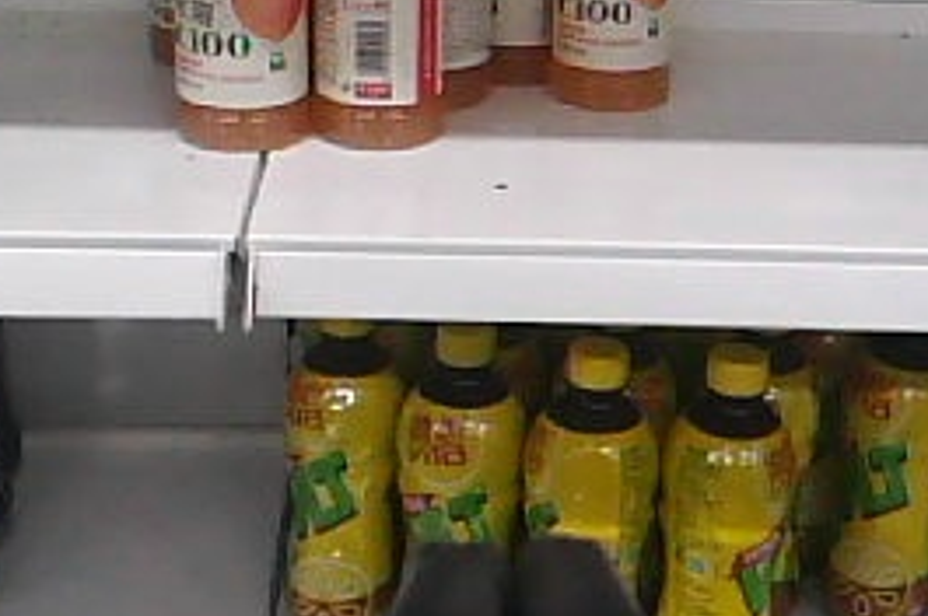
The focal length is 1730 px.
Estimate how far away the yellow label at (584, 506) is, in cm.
86.5
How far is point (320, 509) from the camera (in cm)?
92.0
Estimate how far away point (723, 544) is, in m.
0.859
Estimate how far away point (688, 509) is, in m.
0.861
